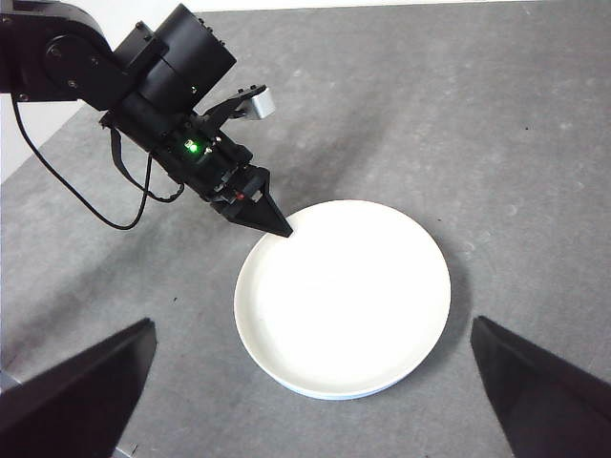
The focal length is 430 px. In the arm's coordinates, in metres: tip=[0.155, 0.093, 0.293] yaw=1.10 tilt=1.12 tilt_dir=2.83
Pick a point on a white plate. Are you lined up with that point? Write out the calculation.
White plate: at (342, 301)
Going straight down, the gripper lands: below the image
Offset right in the image ≈ -0.052 m
Offset up in the image ≈ 0.173 m
Image right, in the arm's axes = (cos(yaw), sin(yaw)) = (cos(1.10), sin(1.10)) = (0.454, 0.891)
Image up, in the arm's axes = (-sin(yaw), cos(yaw)) = (-0.891, 0.454)
Move = offset right × image right + offset up × image up = -0.052 × (0.454, 0.891) + 0.173 × (-0.891, 0.454) = (-0.178, 0.032) m
New position = tip + move = (0.155, 0.093) + (-0.178, 0.032) = (-0.023, 0.125) m
Distance to move = √((-0.178)² + 0.032²) = 0.181 m
Lined up (within 0.02 m)? 0.181 ≥ 0.02, so no
